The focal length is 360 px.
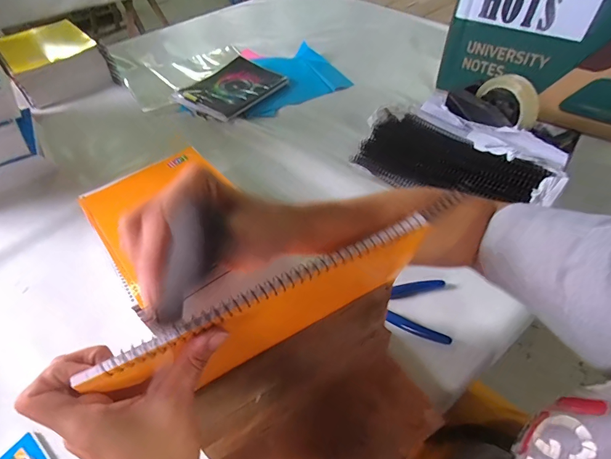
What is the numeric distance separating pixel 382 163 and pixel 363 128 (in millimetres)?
100

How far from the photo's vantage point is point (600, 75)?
61.5 centimetres

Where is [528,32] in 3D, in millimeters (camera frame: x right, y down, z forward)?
(371, -330, 647)

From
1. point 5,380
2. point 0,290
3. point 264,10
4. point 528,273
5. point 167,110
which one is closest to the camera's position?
point 528,273

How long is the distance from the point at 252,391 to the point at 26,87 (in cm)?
85.5

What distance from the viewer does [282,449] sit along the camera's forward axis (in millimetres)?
340

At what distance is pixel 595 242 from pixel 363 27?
3.278 feet

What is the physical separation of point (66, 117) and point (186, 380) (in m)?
0.789

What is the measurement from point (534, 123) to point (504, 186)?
0.367 feet

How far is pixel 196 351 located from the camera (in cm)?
21.6

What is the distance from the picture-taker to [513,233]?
0.947ft

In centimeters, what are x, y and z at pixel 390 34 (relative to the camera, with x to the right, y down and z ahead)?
(23.1, -53.6, 103.1)

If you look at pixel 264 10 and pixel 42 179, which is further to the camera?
pixel 264 10

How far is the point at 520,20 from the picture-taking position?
0.646m

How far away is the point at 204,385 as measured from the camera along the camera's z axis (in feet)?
0.920

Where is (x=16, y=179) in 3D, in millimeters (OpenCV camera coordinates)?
(-508, -87, 597)

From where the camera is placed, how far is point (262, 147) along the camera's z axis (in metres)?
0.665

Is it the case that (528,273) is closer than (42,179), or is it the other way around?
(528,273)

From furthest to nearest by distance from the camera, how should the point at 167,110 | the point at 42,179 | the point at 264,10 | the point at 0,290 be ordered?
the point at 264,10
the point at 167,110
the point at 42,179
the point at 0,290

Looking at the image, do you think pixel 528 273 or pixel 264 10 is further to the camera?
pixel 264 10

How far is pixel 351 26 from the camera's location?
1079 mm

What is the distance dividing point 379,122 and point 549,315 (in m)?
0.467

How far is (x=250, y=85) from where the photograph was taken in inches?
31.32
